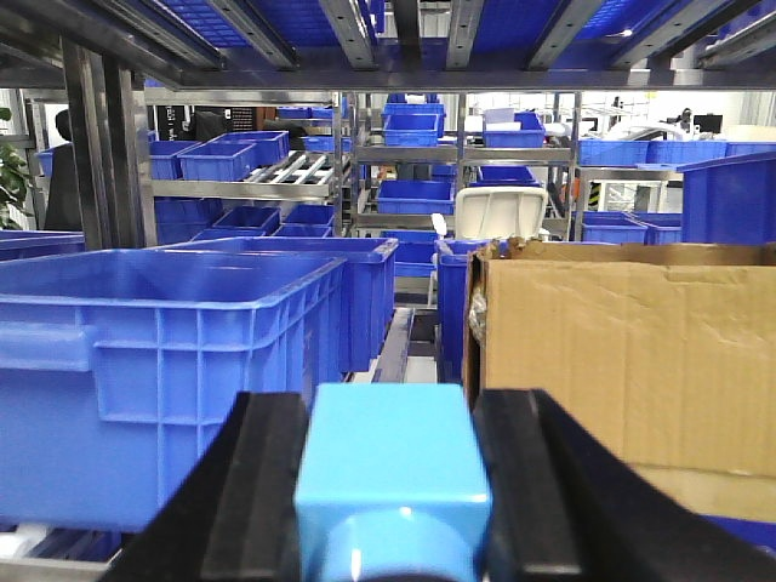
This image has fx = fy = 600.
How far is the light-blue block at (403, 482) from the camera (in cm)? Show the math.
Physical size ≈ 2.8 cm
Edges: (297, 482), (488, 482)
Apparent size = 488 - 297 = 191 px
Depth = focal length · physical size / apparent size = 600 · 2.8 / 191 = 8.8 cm
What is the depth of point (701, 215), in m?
1.122
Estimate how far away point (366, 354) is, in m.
0.863
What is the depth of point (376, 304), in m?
0.898
